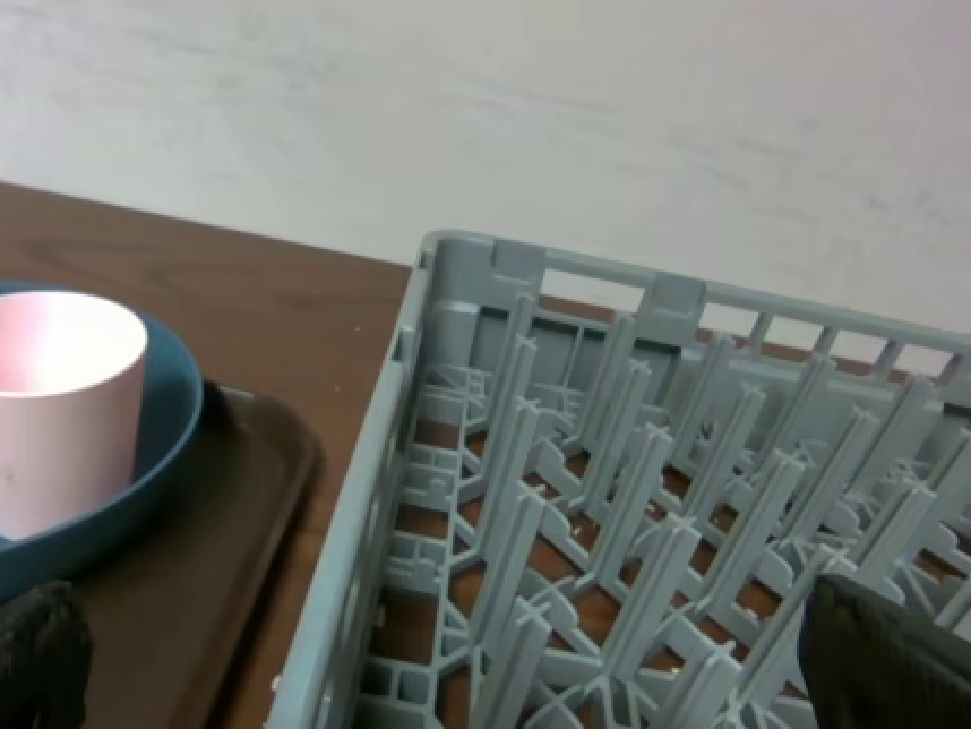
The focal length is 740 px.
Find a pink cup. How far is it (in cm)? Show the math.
Pixel: (35, 354)
Opposite edges: (16, 295), (94, 507)
Size in pixels = √((94 − 16)² + (507 − 295)²) = 226 px
True size ≈ 9.3 cm
Depth = focal length × true size / size in pixels = 740 × 9.3 / 226 = 30.5 cm
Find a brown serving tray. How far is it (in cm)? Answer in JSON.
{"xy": [170, 592], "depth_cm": 29.2}
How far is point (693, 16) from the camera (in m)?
0.51
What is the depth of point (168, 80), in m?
0.58
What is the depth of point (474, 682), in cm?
26.4
